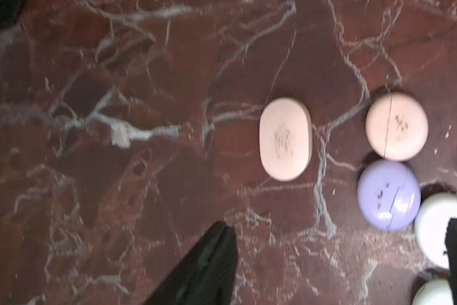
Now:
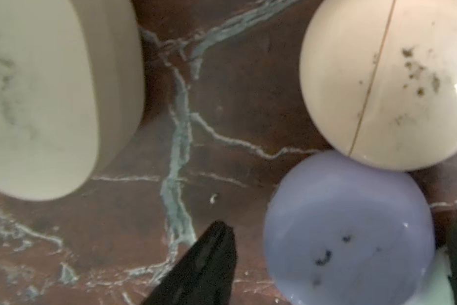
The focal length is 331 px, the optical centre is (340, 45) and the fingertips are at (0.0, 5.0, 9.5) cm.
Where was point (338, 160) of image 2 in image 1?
[380, 160]
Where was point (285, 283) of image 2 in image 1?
[368, 210]
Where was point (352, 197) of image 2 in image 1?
[387, 171]
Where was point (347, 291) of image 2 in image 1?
[391, 206]
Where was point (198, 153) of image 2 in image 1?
[329, 171]
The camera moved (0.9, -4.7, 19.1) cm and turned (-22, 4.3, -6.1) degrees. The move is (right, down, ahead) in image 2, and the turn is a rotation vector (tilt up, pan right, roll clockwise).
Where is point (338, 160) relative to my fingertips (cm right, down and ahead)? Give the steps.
In image 1: (380, 160)
Lens distortion: small, but non-square pixels can throw off triangulation
Estimated depth: about 9.1 cm
Right of the camera: about -0.1 cm
Down from the camera: about 3.0 cm
From the fingertips = (right, down, depth) - fingertips = (-0.1, 3.0, 9.1) - (0.0, 5.0, 9.5) = (-0.1, -2.0, -0.4) cm
Between the fingers? no
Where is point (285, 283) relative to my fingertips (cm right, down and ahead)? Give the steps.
In image 1: (368, 210)
Lens distortion: small
Corrected for the turn = (368, 210) rotated by (22, -4.3, 6.1) degrees = (332, 72)
Parallax in y = 72 - 283 = -211 px
Pixels from centre = 72 - 45 = 27 px
Depth = (focal length * move down - pixels from centre * move ahead) / parallax = (331 * (-4.7) - 27 * 19.1) / (-211) = (-1555.7 - 515.7) / (-211) = -2071.4 / (-211) = 9.8 cm
Right of the camera: about -1.6 cm
Down from the camera: about 6.6 cm
From the fingertips = (right, down, depth) - fingertips = (-1.6, 6.6, 9.8) - (0.0, 5.0, 9.5) = (-1.6, 1.6, 0.3) cm
Between the fingers? maybe
